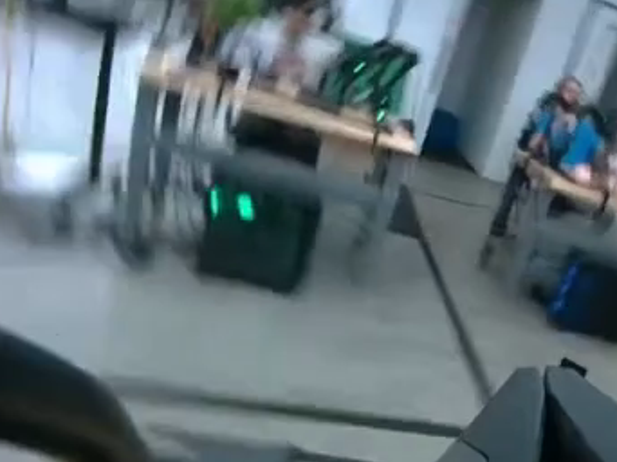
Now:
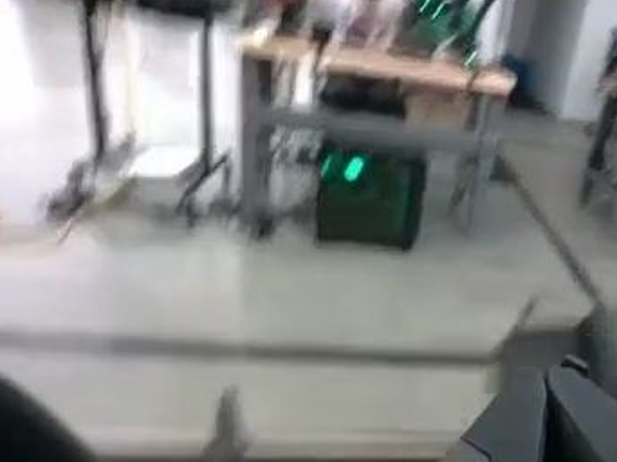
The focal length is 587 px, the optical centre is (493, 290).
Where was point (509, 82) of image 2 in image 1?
[414, 142]
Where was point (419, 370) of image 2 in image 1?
[272, 420]
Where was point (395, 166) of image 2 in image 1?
[289, 209]
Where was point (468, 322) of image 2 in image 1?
[337, 373]
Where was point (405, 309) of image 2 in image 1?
[273, 354]
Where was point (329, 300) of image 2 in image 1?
[194, 336]
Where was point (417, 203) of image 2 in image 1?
[307, 247]
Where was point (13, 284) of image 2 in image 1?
out of view
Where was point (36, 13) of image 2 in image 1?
out of view
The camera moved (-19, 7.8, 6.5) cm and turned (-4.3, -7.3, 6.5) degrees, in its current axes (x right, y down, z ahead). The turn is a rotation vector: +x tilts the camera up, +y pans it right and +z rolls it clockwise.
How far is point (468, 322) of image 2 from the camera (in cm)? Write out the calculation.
Same point in image 1: (337, 373)
Lens distortion: small
Without the rotation = (337, 373) rotated by (4.3, 7.3, -6.5) degrees = (423, 339)
Disparity in x = 423 - 468 = -45 px
Pixels from centre = 423 - 493 = -70 px
Depth = (focal length × move right - pixels from centre × move ahead) / disparity = (587 × (-19) - (-70) × 6.5) / (-45) = (-11153 - (-455)) / (-45) = -10698 / (-45) = 237.7 cm
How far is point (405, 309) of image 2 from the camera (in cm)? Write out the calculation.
Same point in image 1: (273, 354)
Lens distortion: small
Without the rotation = (273, 354) rotated by (4.3, 7.3, -6.5) degrees = (362, 327)
Disparity in x = 362 - 405 = -43 px
Pixels from centre = 362 - 493 = -131 px
Depth = (focal length × move right - pixels from centre × move ahead) / disparity = (587 × (-19) - (-131) × 6.5) / (-43) = (-11153 - (-851.5)) / (-43) = -10301.5 / (-43) = 239.6 cm
